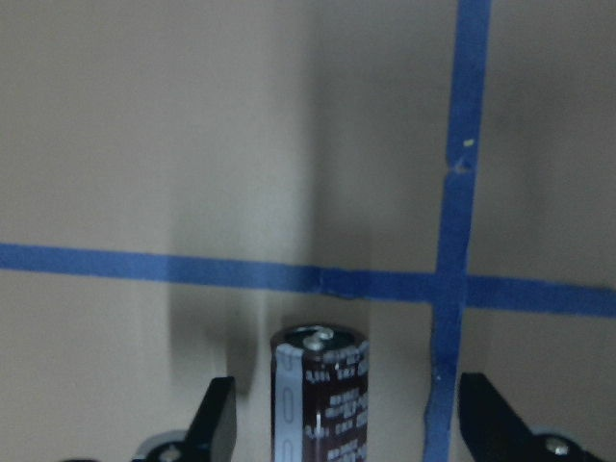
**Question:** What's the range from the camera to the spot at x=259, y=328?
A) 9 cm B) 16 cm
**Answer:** B

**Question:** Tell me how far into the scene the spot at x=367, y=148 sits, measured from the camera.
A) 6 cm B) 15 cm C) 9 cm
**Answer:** B

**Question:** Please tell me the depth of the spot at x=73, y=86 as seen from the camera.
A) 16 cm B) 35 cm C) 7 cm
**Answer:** A

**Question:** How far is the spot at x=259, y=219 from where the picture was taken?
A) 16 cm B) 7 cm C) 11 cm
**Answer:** A

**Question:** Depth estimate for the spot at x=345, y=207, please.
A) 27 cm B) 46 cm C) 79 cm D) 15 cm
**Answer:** D

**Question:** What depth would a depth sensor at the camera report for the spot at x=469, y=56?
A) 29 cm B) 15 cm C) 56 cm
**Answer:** B

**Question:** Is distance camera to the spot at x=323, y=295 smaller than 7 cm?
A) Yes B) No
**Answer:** B

